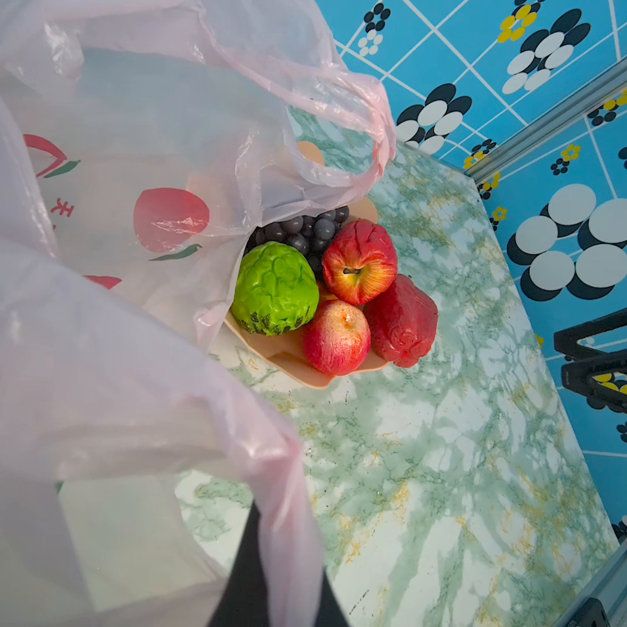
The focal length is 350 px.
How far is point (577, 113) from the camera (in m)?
0.699
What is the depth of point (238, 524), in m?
0.276
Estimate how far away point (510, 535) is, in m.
0.446
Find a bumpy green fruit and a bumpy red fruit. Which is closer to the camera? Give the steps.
Bumpy green fruit: pixel (276, 299), depth ≈ 26.1 cm
Bumpy red fruit: pixel (401, 314), depth ≈ 31.3 cm
Comparison: 26.1 < 31.3
Closer to the camera: bumpy green fruit
